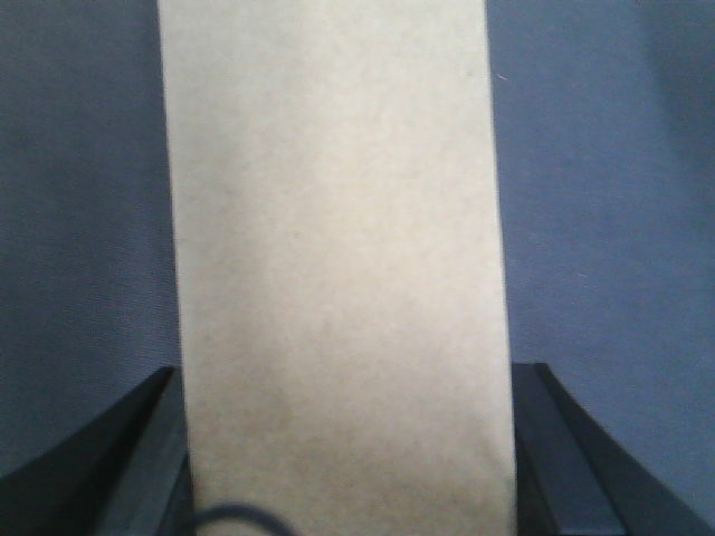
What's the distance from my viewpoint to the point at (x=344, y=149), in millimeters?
around 85 mm
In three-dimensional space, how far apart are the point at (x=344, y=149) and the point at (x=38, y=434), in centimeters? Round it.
around 28 cm
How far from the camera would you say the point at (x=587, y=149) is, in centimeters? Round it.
around 41 cm
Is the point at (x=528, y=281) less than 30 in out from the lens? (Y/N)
Y
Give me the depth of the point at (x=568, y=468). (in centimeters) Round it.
around 7 cm
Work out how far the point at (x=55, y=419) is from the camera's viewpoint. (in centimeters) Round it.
around 29 cm
